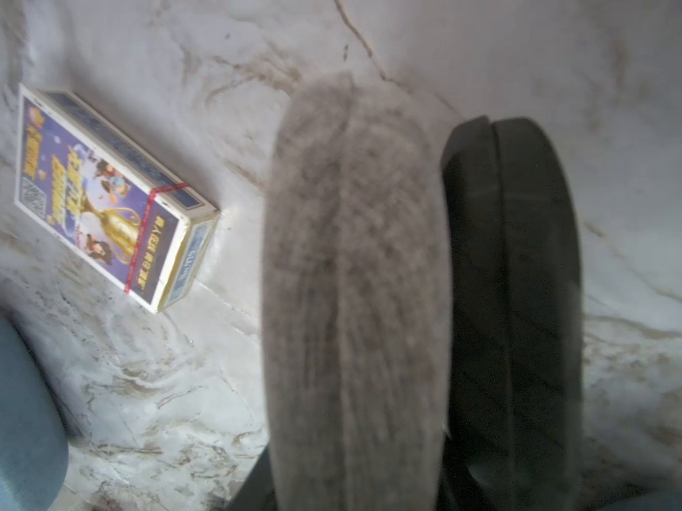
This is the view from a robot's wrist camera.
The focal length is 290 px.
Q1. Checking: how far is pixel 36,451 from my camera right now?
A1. 8.9 inches

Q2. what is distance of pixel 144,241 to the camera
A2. 5.3 inches

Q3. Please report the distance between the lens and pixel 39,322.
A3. 8.7 inches

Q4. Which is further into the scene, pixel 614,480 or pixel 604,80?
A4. pixel 614,480

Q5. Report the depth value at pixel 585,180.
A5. 3.6 inches

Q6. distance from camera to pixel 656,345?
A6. 3.9 inches

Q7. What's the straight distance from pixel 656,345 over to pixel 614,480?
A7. 2.7 inches

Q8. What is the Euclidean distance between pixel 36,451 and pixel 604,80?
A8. 15.0 inches

